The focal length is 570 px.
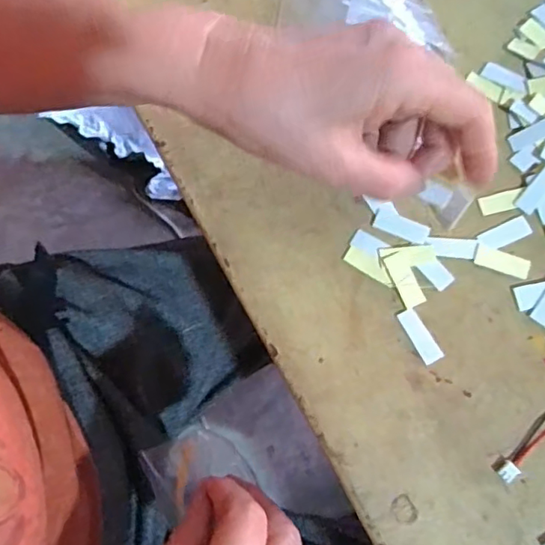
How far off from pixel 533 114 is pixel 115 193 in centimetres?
89.2

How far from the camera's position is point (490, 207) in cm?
30.0

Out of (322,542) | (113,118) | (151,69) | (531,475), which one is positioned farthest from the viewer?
(113,118)

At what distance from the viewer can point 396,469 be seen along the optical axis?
0.264m

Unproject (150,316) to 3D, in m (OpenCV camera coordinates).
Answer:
(-0.101, 0.036, 0.466)

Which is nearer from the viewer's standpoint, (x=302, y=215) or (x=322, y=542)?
(x=302, y=215)

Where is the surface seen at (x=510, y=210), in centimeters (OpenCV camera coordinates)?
(12.5, -3.2, 29.8)

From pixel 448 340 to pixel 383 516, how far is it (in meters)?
0.088

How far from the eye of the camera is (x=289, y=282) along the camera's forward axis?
286mm

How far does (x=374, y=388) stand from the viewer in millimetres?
274

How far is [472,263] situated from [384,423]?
0.305ft

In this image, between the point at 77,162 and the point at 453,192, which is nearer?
the point at 453,192

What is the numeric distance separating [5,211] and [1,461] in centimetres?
91.0

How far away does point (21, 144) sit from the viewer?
1091 mm

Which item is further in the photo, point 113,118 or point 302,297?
point 113,118

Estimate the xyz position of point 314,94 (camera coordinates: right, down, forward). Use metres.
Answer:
(0.017, -0.072, 0.229)

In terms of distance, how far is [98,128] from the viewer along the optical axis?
1.088 metres

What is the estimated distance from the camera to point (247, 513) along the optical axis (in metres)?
0.248

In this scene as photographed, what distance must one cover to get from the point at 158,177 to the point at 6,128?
1.022 feet

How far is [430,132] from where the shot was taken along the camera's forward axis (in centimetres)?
27.6

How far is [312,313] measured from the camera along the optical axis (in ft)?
0.927

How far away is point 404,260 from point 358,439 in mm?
91

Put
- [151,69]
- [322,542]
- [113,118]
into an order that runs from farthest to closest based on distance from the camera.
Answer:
1. [113,118]
2. [322,542]
3. [151,69]
